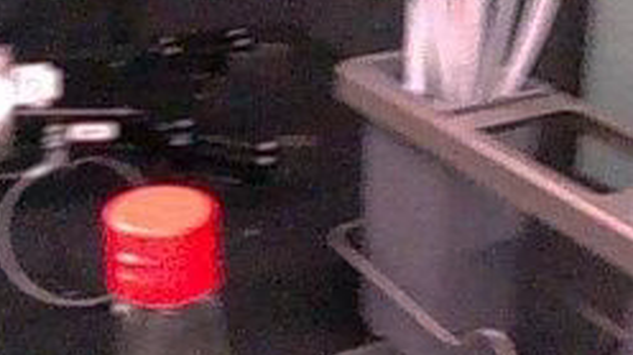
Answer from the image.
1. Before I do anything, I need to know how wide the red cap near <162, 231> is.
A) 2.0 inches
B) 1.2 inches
B)
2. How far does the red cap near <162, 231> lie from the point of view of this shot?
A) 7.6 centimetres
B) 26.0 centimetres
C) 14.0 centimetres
B)
